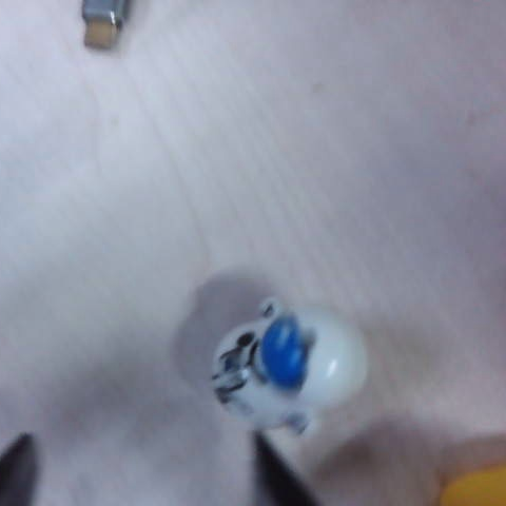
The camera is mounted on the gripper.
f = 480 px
[INFO] end effector lateral offset to the doll @ (293, 363): right: 0.028 m
[INFO] forward gap from the fingertips along the tool axis to the doll @ (293, 363): 0.005 m
[INFO] in-hand camera vertical offset from the tool axis to the doll @ (293, 363): up: 0.016 m
